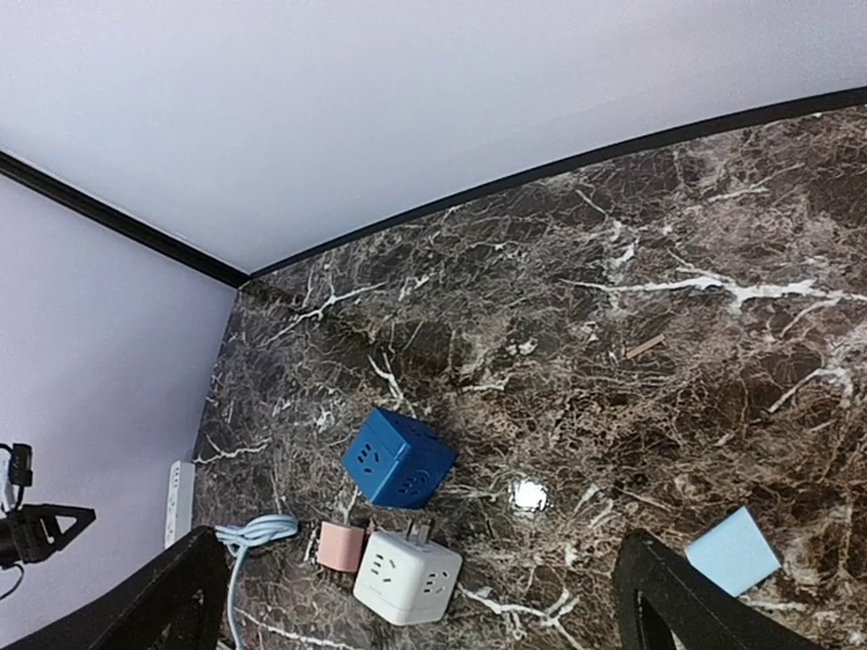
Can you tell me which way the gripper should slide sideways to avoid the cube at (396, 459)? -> right
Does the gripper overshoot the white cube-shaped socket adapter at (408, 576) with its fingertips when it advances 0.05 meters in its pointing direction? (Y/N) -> N.
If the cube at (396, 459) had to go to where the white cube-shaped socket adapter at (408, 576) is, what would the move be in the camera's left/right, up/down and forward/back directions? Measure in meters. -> right: 0.010 / down: 0.074 / back: 0.044
